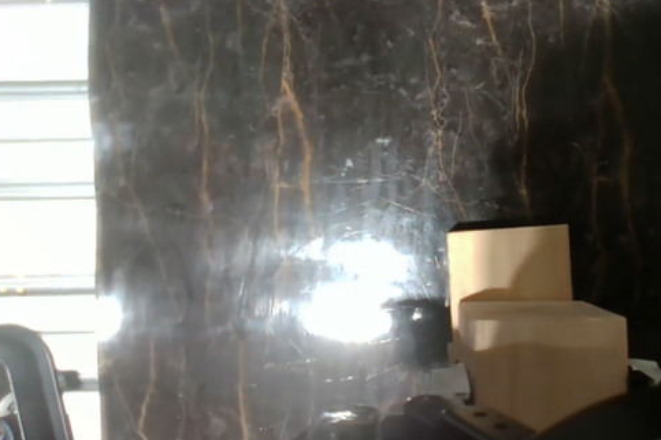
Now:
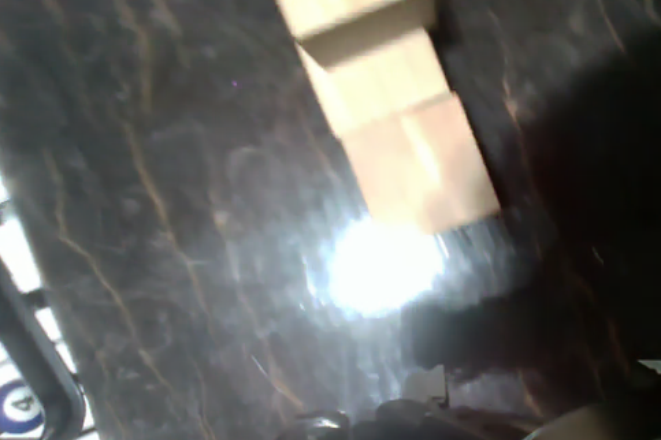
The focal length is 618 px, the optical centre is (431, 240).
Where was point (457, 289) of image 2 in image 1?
out of view
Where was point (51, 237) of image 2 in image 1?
[128, 425]
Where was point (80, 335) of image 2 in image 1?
out of view
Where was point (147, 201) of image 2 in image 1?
[236, 425]
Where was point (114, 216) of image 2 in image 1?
[198, 428]
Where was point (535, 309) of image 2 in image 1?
out of view
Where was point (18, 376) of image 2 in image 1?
out of view
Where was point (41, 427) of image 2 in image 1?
out of view
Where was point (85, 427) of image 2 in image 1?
out of view
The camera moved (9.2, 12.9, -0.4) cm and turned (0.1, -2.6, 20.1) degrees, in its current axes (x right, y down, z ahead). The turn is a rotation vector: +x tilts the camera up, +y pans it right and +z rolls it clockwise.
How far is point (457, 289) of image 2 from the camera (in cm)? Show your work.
Match in image 1: out of view, so can't triangulate
Estimated depth ≈ 29.0 cm
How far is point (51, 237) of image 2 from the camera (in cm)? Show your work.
Match in image 1: (128, 425)
Lens distortion: small
Without the rotation = (128, 425) rotated by (-0.1, 2.6, -20.1) degrees = (241, 509)
Disparity in y = 509 - 237 = 272 px
Pixels from centre = 509 - 240 = 269 px
Depth = (focal length · move down - pixels from centre · move ahead) / disparity = (618 · 12.9 - 269 · (-0.4)) / 272 = (7972.2 - (-107.6)) / 272 = 8079.8 / 272 = 29.7 cm
